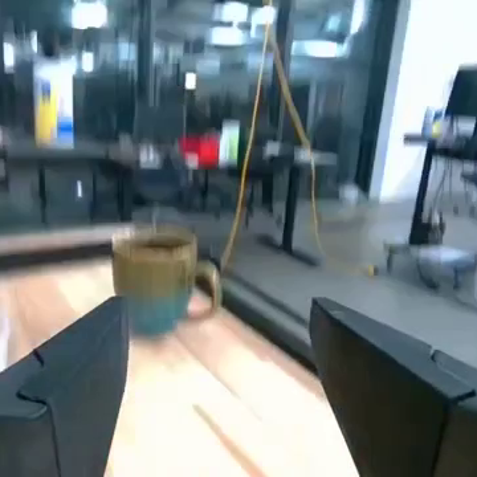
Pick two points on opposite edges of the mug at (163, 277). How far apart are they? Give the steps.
Actual span: about 11.7 cm
Edges: (144, 231), (181, 318)
Apparent span = sqrt((181 - 144)^2 + (318 - 231)^2) = 95 px
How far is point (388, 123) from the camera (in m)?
4.411
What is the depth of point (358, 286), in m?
2.839
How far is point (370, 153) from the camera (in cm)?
463.1
